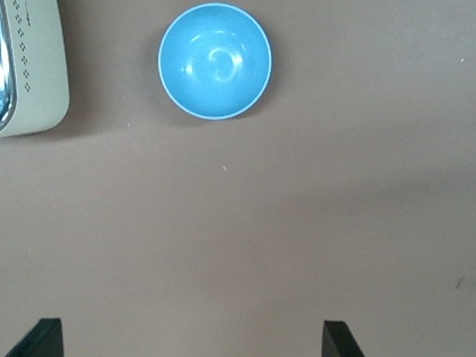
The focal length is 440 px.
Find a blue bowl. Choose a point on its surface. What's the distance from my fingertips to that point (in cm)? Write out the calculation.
Where the fingertips would meet: pixel (192, 347), depth ≈ 16.4 cm
Blue bowl: pixel (214, 56), depth ≈ 55.9 cm
Ahead = object depth − fingertip depth = 55.9 − 16.4 = 39.5 cm
Right of the fingertips ≈ 0.4 cm
Down from the fingertips ≈ -21.9 cm
Straight-line distance = √(ahead² + right² + down²) = √(39.5² + 0.4² + (-21.9)²) = 45.2 cm
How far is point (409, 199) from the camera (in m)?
0.604
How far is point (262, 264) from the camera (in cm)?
62.1
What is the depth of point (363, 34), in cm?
56.8
